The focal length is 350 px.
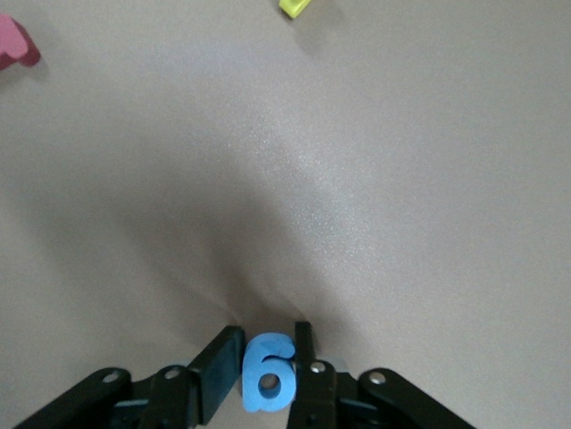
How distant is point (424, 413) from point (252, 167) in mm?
108

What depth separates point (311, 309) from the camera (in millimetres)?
157

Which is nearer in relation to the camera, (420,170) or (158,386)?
(158,386)

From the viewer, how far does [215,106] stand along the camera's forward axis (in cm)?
14.7

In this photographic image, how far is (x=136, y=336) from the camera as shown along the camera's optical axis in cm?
15.0

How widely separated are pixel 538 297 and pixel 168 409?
0.17 metres

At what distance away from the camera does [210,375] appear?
0.12 metres

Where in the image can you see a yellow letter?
(294,6)

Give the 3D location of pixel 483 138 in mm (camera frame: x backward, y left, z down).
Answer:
(-159, -91, -36)

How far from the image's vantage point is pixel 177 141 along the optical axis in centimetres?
14.6

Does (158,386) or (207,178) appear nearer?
(158,386)

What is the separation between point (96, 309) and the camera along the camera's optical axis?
14.7cm

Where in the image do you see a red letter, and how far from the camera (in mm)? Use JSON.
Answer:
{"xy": [15, 45], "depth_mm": 131}

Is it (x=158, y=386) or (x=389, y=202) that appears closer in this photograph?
(x=158, y=386)

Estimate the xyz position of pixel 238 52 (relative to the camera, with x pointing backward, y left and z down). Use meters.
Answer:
(-0.146, 0.021, -0.070)

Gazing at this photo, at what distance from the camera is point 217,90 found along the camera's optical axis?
0.481 ft

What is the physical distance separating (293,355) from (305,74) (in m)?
0.12

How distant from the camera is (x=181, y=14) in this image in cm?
14.3

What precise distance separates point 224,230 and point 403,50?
4.42 inches
